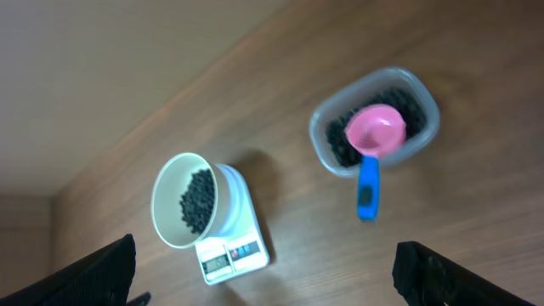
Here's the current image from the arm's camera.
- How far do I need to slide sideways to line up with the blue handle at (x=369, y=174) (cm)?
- Roughly 12.4 centimeters to the right for the blue handle at (x=369, y=174).
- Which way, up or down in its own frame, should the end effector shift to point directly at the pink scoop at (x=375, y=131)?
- In the end effector's frame, the vertical direction toward the pink scoop at (x=375, y=131) is down.
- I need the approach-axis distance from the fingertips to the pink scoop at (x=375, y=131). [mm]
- That'd be 300 millimeters.
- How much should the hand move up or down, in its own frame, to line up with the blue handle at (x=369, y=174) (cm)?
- In gripper coordinates, the vertical correction needed to align with the blue handle at (x=369, y=174) is 9.7 centimeters down.
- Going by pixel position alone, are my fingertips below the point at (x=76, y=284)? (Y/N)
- N.
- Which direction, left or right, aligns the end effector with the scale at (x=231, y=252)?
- I'm going with left.
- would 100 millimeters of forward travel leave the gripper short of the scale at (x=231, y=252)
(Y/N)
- Y
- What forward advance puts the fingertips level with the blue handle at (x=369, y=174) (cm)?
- 23.1 centimeters or so.
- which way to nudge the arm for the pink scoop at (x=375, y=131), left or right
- It's right for the pink scoop at (x=375, y=131).
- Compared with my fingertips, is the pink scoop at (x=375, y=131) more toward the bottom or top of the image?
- The pink scoop at (x=375, y=131) is closer to the top edge than the fingertips.
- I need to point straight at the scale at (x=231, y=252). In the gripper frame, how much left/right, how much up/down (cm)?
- Aligning the claw with the scale at (x=231, y=252) in the tool frame takes 7.2 centimeters to the left and 31.0 centimeters down.
